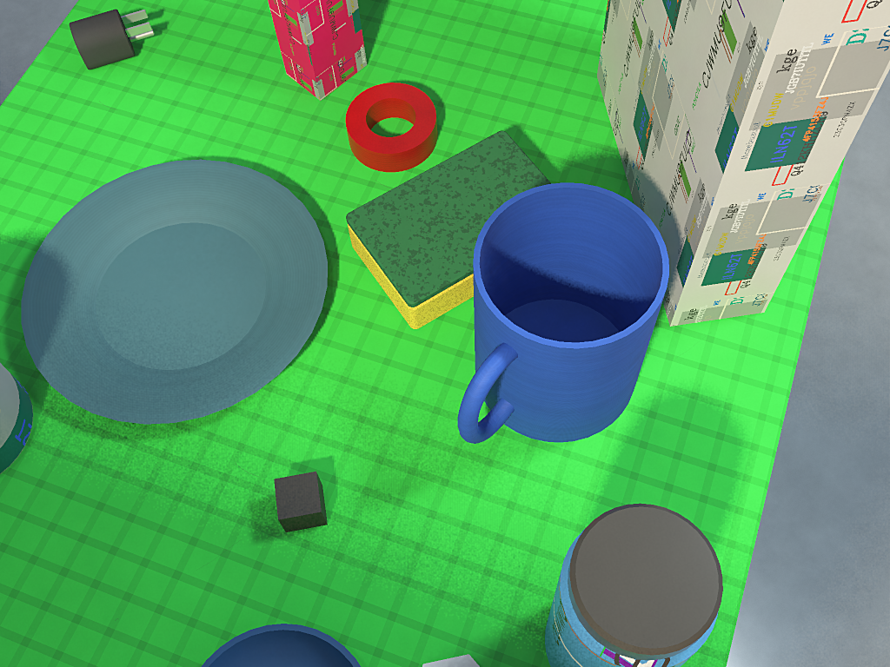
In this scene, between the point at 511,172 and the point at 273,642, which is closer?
the point at 273,642

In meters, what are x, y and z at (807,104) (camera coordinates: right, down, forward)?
(0.150, -0.095, 0.406)

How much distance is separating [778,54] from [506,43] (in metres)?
0.326

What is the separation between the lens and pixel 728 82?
41.8cm

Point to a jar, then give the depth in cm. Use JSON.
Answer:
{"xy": [634, 591], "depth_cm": 36.5}

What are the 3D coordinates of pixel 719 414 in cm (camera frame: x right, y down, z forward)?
(15.1, 4.5, 54.3)

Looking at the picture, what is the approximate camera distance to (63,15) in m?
1.723

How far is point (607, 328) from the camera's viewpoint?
0.566 m

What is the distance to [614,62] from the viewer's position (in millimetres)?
606

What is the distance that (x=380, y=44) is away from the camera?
0.681 metres

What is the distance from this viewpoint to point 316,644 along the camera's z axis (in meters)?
0.478

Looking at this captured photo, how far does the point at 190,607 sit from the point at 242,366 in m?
0.133

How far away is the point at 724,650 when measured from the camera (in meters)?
0.485

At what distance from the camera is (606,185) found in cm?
61.8

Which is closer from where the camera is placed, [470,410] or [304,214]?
[470,410]

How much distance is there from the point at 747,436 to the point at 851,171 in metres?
1.115

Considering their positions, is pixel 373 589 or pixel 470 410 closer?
pixel 470 410

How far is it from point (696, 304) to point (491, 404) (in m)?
0.128
